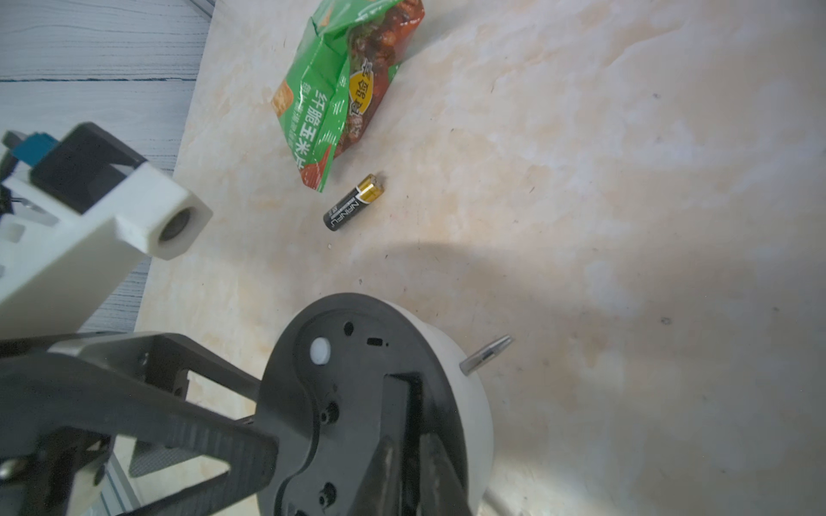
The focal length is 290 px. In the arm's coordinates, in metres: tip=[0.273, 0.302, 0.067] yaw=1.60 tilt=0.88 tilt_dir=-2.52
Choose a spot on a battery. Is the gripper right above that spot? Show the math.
Battery: at (353, 203)
Where the gripper would land: (410, 439)
Error right in the picture ≈ -0.077 m
Error up in the picture ≈ 0.117 m
Picture right, in the arm's axes = (cos(yaw), sin(yaw)) = (cos(1.60), sin(1.60)) = (-0.029, 1.000)
Picture up, in the arm's axes = (-sin(yaw), cos(yaw)) = (-1.000, -0.029)
Move = error right × picture right + error up × picture up = -0.077 × (-0.029, 1.000) + 0.117 × (-1.000, -0.029) = (-0.115, -0.080) m
Target = tip + move = (0.273, 0.302) + (-0.115, -0.080) = (0.158, 0.222) m
Length of the move = √((-0.115)² + (-0.080)²) = 0.140 m
Lined up (within 0.02 m)? 0.140 ≥ 0.02, so no
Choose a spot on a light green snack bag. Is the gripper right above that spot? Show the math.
Light green snack bag: at (343, 89)
Where the gripper would land: (410, 439)
Error right in the picture ≈ -0.055 m
Error up in the picture ≈ 0.168 m
Picture right, in the arm's axes = (cos(yaw), sin(yaw)) = (cos(1.60), sin(1.60)) = (-0.029, 1.000)
Picture up, in the arm's axes = (-sin(yaw), cos(yaw)) = (-1.000, -0.029)
Move = error right × picture right + error up × picture up = -0.055 × (-0.029, 1.000) + 0.168 × (-1.000, -0.029) = (-0.166, -0.060) m
Target = tip + move = (0.273, 0.302) + (-0.166, -0.060) = (0.107, 0.242) m
Length of the move = √((-0.166)² + (-0.060)²) = 0.177 m
Lined up (within 0.02 m)? 0.177 ≥ 0.02, so no
